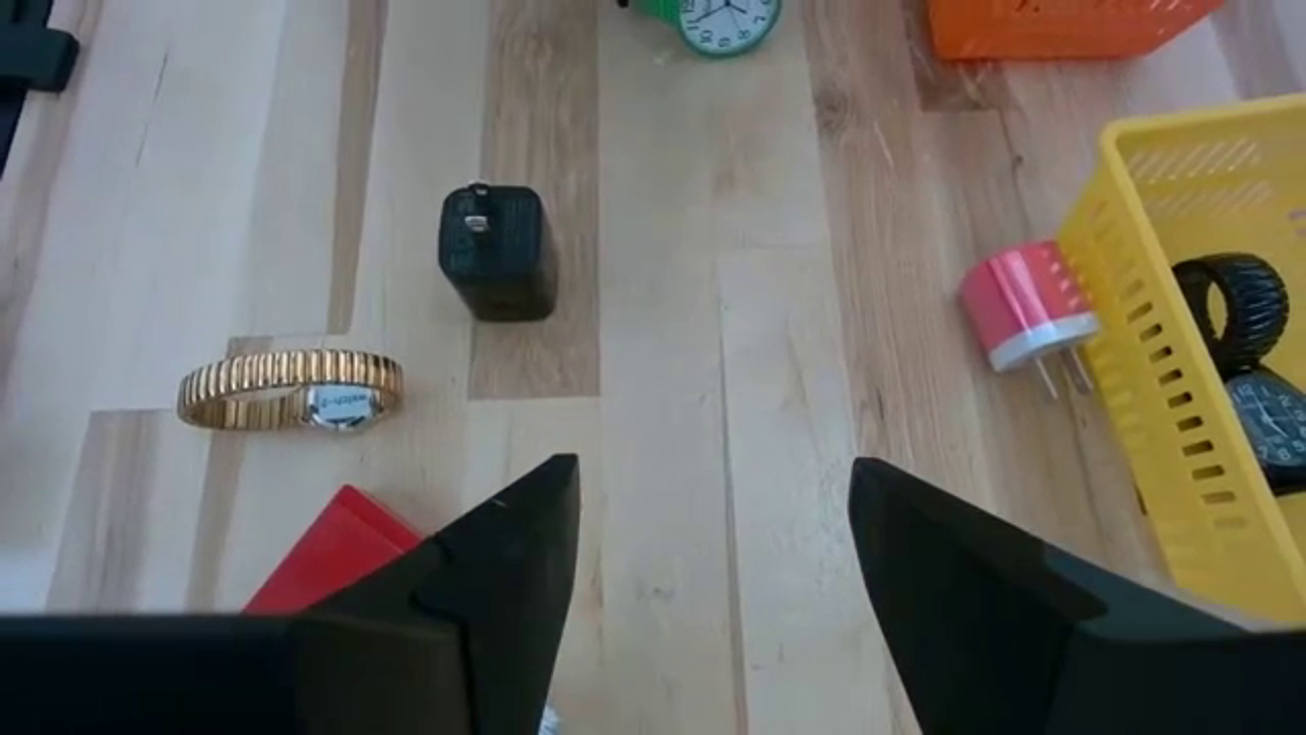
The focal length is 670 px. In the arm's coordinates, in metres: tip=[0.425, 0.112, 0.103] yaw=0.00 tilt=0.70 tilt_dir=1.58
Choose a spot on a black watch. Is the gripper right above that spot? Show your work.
Black watch: at (1233, 307)
Spot straight below the gripper: (687, 546)
Gap right in the image ≈ 0.174 m
Gap up in the image ≈ 0.073 m
Image right, in the arm's axes = (cos(yaw), sin(yaw)) = (cos(0.00), sin(0.00)) = (1.000, 0.000)
Image up, in the arm's axes = (-sin(yaw), cos(yaw)) = (0.000, 1.000)
Move = gap right * image right + gap up * image up = 0.174 * (1.000, 0.000) + 0.073 * (0.000, 1.000) = (0.174, 0.073) m
Target = tip + move = (0.425, 0.112) + (0.174, 0.073) = (0.599, 0.185) m
Distance to move = sqrt(0.174^2 + 0.073^2) = 0.189 m
Lined up (within 0.02 m)? 0.189 >= 0.02, so no
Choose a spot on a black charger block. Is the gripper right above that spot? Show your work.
Black charger block: at (494, 250)
Spot straight below the gripper: (687, 546)
Gap right in the image ≈ -0.061 m
Gap up in the image ≈ 0.085 m
Image right, in the arm's axes = (cos(yaw), sin(yaw)) = (cos(0.00), sin(0.00)) = (1.000, 0.000)
Image up, in the arm's axes = (-sin(yaw), cos(yaw)) = (0.000, 1.000)
Move = gap right * image right + gap up * image up = -0.061 * (1.000, 0.000) + 0.085 * (0.000, 1.000) = (-0.061, 0.085) m
Target = tip + move = (0.425, 0.112) + (-0.061, 0.085) = (0.364, 0.197) m
Distance to move = sqrt((-0.061)^2 + 0.085^2) = 0.105 m
Lined up (within 0.02 m)? 0.105 >= 0.02, so no
